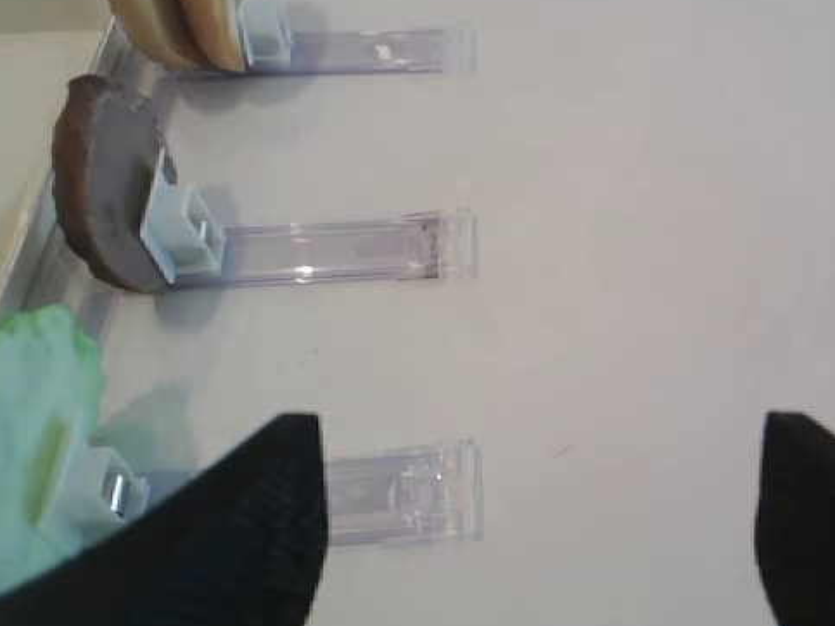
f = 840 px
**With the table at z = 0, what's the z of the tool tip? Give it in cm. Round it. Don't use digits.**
Twenty centimetres

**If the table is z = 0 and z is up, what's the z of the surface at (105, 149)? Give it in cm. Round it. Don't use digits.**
Eight centimetres

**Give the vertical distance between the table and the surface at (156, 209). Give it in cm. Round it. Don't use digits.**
Four centimetres

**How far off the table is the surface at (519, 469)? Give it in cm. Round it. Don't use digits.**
Zero centimetres

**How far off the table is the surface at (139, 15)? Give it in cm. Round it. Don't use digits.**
Six centimetres

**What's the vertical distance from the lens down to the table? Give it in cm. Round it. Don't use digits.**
Thirty-one centimetres

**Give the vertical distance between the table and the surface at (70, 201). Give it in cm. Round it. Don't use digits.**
Eight centimetres

